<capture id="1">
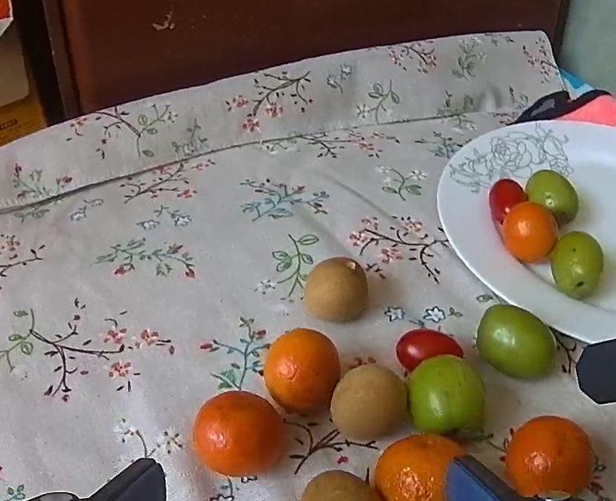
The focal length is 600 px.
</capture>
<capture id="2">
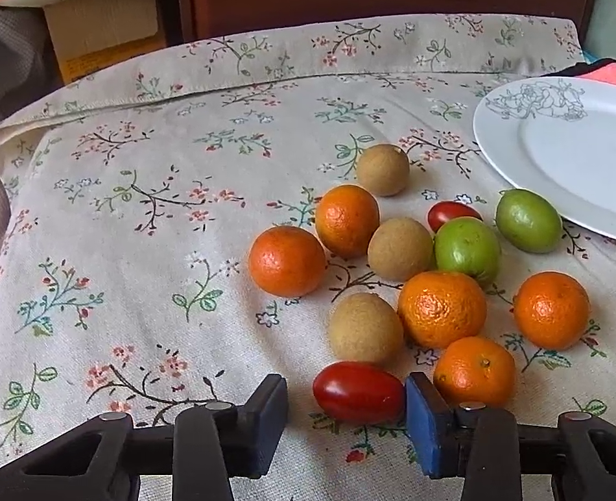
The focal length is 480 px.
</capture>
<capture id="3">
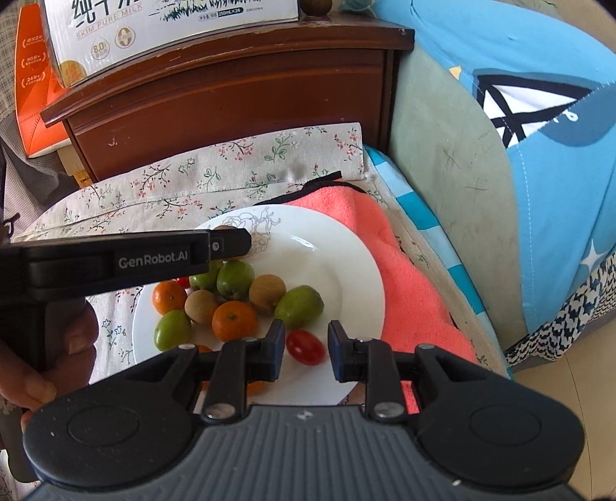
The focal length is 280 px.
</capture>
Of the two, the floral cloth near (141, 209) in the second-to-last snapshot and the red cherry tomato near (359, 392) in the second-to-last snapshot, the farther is the floral cloth.
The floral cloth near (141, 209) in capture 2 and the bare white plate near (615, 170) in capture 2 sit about twenty-nine centimetres from each other.
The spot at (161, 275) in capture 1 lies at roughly twenty-eight centimetres from the camera.
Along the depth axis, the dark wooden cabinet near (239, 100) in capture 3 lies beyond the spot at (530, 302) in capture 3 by thirteen centimetres.
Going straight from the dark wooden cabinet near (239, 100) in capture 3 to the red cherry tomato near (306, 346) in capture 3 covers twenty-nine centimetres.
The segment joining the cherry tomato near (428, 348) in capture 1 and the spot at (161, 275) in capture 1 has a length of thirteen centimetres.
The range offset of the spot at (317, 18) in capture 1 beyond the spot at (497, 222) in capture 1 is ten centimetres.
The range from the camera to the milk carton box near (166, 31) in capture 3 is twenty-four centimetres.
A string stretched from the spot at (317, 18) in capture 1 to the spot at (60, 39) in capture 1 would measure eighteen centimetres.
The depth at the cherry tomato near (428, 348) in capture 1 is twenty-three centimetres.
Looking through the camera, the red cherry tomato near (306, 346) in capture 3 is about seventeen centimetres away.
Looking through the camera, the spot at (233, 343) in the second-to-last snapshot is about nineteen centimetres away.
